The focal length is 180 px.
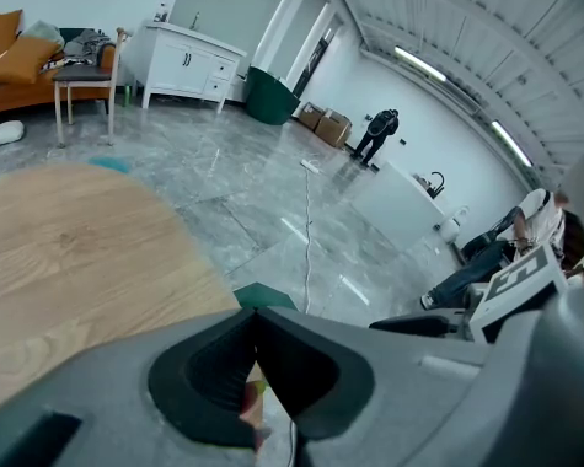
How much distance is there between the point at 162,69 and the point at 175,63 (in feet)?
0.419

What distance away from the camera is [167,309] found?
156 millimetres

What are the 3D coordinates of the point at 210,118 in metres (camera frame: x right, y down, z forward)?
(-0.830, -1.232, 1.632)

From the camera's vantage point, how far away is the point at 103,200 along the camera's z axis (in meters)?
0.167

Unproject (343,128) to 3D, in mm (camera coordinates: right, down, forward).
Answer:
(1143, -2147, 3546)

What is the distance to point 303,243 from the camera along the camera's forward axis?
42.79 inches

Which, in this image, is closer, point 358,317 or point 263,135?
point 358,317

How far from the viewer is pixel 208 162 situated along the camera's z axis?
3.598 ft

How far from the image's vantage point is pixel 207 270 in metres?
0.208

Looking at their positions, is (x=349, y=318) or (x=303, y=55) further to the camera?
(x=303, y=55)

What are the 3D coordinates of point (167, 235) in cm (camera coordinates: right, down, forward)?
(-15.6, 0.5, 20.2)

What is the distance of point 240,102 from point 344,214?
7.884ft

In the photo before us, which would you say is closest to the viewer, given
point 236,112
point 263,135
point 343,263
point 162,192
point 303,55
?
point 162,192

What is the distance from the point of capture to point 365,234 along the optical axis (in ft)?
5.453

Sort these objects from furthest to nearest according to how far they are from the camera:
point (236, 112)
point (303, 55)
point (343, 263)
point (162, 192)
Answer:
point (303, 55) > point (236, 112) > point (343, 263) > point (162, 192)

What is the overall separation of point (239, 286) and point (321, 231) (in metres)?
0.744

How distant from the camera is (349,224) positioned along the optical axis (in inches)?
63.21

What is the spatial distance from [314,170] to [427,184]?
145.47 inches

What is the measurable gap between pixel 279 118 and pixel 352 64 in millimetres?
3465

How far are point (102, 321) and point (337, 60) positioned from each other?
5.398 meters

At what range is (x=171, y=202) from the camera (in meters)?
0.745

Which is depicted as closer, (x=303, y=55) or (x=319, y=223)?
(x=319, y=223)

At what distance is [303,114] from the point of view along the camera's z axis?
150.39 inches
